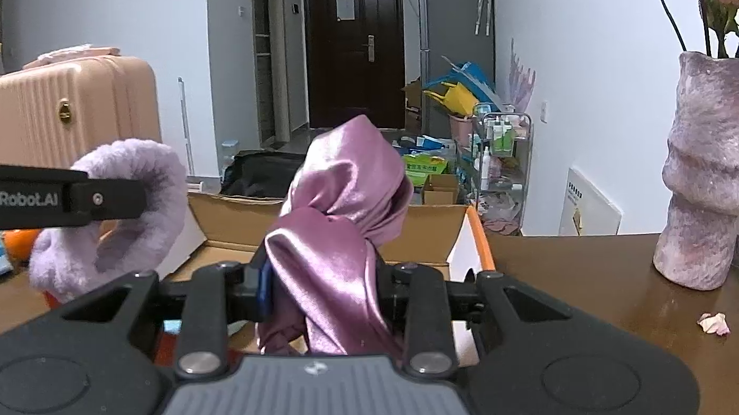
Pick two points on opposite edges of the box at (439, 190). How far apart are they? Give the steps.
Real size ≈ 20.2 cm
Edges: (422, 190), (459, 190)
Apparent size = 459 - 422 = 37 px
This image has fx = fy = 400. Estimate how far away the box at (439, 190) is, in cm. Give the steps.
Distance = focal length · real size / apparent size = 400 · 20.2 / 37 = 218.4 cm
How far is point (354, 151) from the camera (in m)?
0.141
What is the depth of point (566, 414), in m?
0.037
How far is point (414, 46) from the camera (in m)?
4.376
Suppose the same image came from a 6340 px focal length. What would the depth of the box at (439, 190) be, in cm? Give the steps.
Distance = focal length · real size / apparent size = 6340 · 20.2 / 37 = 3461.3 cm
